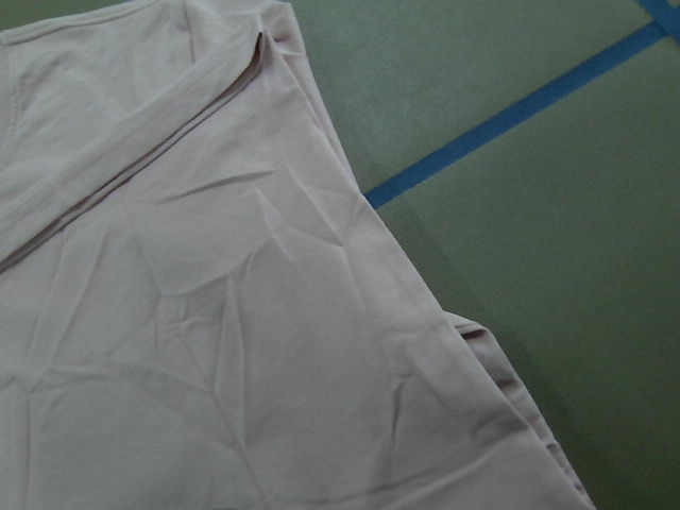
pixel <96, 62> depth from viewpoint (metres)	0.294
measured depth of pixel <366, 381> (metres)	0.214
sensor-to-pixel <16, 220> distance (metres)	0.277
estimated depth of pixel <291, 26> (metres)	0.269
range to pixel <592, 137> (metres)	0.221
farther from lens, pixel <368, 475> or pixel <318, 28>	pixel <318, 28>
